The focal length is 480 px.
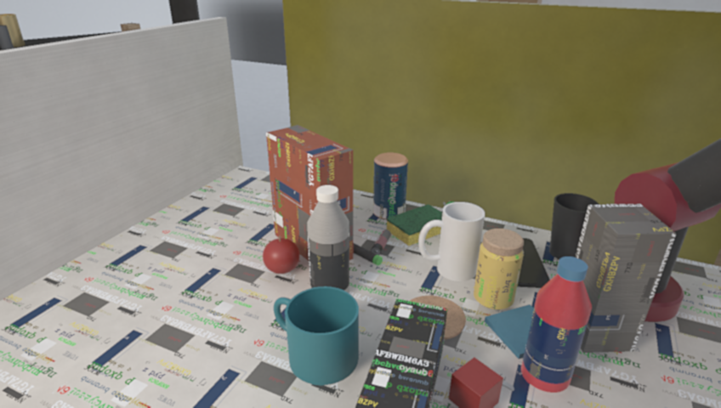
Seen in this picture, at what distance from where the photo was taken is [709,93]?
953 mm

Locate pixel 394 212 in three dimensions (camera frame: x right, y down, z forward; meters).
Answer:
(0.067, 0.016, 0.954)

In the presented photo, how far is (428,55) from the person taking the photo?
115.9cm

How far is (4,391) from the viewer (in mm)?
583

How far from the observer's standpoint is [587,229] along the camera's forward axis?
24.72 inches

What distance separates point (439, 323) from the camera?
0.595m

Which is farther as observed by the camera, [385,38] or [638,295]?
[385,38]

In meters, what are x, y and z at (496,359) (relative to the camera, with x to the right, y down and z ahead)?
(0.180, 0.205, 0.635)

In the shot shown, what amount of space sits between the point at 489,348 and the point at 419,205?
42.3 cm

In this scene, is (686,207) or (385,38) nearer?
(686,207)

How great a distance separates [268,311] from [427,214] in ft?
1.207

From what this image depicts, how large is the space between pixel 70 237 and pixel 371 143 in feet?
2.513

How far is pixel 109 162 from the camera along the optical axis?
0.860 m

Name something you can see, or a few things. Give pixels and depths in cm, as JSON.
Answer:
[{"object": "can", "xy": [389, 184], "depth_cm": 92.6}, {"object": "jar", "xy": [498, 269], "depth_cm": 68.3}, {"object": "sponge", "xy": [414, 223], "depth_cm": 89.5}, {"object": "mug", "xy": [457, 240], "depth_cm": 75.3}]

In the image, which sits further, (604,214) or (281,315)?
(281,315)

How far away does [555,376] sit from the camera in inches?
22.59

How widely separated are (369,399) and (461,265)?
33.3cm

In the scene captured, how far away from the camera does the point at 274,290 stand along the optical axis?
76.2cm
